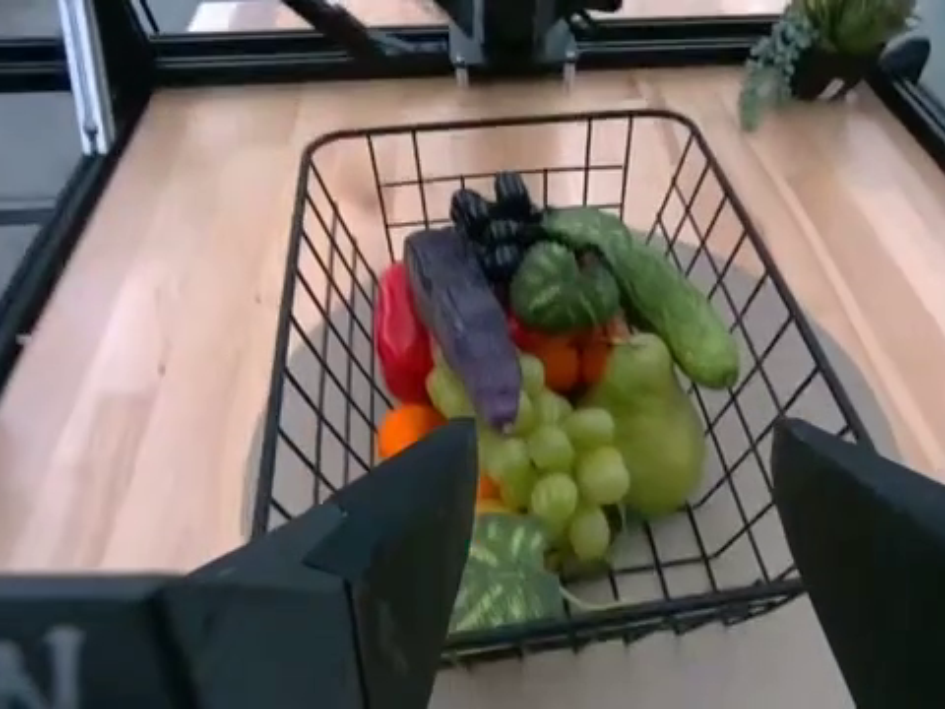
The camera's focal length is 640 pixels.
Prompt: Which way should I jog the tool to line it up with the basket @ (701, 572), left or right?
Response: The basket is positioned to the gripper's right.

Prompt: Teleop question: on the wrist feed, do I drive up or down to aim at the basket?
Response: Aiming the end effector at the basket requires, in the camera image, a move down.

Prompt: How far would the fingers have to move in a straight line to touch the red pepper @ (404, 343)?
Response: The red pepper @ (404, 343) lies roughly 0.246 metres from the fingertips.

Prompt: How far away along the pointing direction is the basket from the gripper fingertips?
Response: The gripper's remaining advance to be level with the basket is 0.173 metres.

